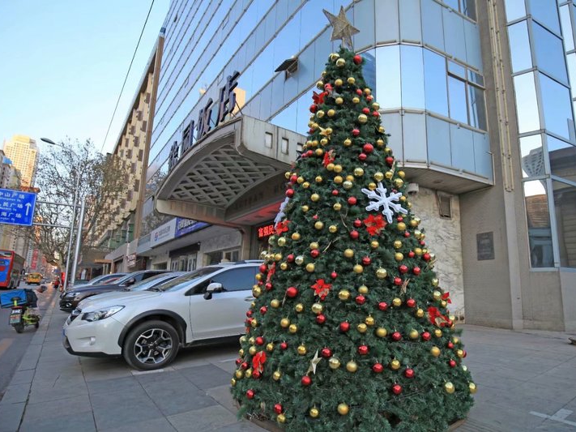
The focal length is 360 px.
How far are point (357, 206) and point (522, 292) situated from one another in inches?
360

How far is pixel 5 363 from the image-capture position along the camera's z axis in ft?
19.8

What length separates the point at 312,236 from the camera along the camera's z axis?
325 centimetres

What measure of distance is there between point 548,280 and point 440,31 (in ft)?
25.6

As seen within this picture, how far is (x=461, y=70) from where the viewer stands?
36.7 ft

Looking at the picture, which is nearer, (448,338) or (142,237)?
(448,338)

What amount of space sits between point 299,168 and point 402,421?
238cm

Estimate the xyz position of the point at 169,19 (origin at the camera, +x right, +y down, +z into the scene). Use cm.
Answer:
(-1519, -2517, 4617)

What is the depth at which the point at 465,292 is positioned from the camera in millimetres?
11041

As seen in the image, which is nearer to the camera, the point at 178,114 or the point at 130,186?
the point at 178,114

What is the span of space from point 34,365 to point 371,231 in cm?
591

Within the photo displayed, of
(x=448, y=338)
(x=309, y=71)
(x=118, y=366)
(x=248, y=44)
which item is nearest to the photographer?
(x=448, y=338)

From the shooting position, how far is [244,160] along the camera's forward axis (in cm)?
1173

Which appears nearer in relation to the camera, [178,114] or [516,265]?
[516,265]

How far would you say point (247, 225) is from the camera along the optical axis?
56.1 ft

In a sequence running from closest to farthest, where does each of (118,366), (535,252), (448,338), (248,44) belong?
1. (448,338)
2. (118,366)
3. (535,252)
4. (248,44)

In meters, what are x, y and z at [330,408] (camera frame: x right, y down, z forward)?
(0.31, 1.44, 2.69)

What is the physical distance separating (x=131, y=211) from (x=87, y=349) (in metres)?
39.9

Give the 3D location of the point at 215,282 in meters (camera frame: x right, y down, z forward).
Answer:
(-1.25, 1.15, 6.24)

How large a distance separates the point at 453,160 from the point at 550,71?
4.85m

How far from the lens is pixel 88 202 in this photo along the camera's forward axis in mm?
28204

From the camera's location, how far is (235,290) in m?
6.41

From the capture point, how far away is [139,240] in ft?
111
